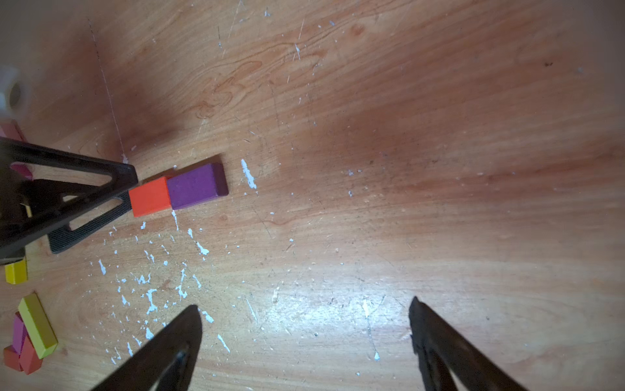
As a diptych made by cutting this image in two, which panel omits the purple block located at (200, 185), left or right?
A: right
B: left
Answer: A
In a list sorted by decreasing x-coordinate, would an object exactly at the image centre come after or before the orange-red block located at (150, 201)?
A: after
B: before
Answer: B
After mirroring the image left-to-right, on which side of the gripper, left or right, would the purple block located at (200, 185) sit?
A: left
B: right
Answer: B
To blur out the orange-red block located at (150, 201) for privacy, which half of the image can stay sharp, left or right?
A: right
B: left
Answer: A
